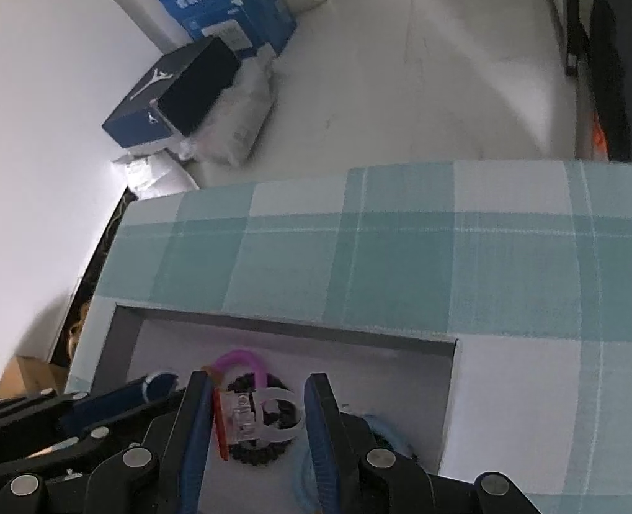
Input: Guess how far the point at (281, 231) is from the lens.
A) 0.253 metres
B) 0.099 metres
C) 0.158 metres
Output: A
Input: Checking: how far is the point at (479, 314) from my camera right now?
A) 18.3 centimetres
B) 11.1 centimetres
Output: A
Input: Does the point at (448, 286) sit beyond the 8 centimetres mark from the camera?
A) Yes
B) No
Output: A
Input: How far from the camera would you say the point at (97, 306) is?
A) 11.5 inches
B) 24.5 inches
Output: A
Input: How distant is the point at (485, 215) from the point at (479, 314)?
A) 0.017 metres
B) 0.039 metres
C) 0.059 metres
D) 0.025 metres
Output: C
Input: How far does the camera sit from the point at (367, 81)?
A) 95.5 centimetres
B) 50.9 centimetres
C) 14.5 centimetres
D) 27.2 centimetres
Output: A
